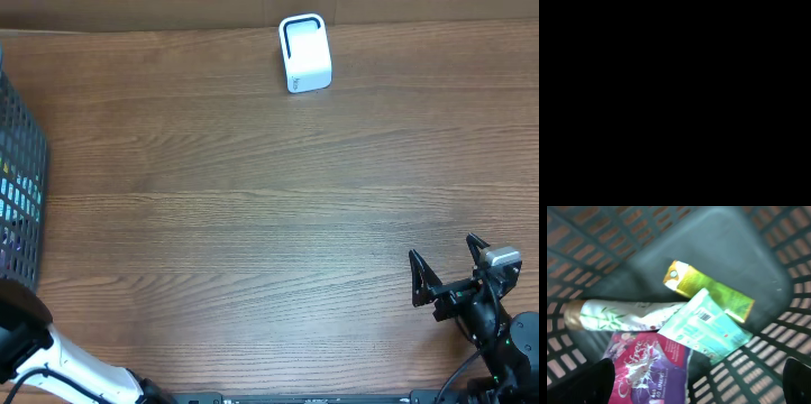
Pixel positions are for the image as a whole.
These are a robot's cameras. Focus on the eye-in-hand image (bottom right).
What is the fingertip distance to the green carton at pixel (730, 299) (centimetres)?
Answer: 19.5 cm
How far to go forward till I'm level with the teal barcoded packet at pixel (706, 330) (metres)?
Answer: 0.156 m
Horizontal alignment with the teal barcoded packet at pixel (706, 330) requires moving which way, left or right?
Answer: right
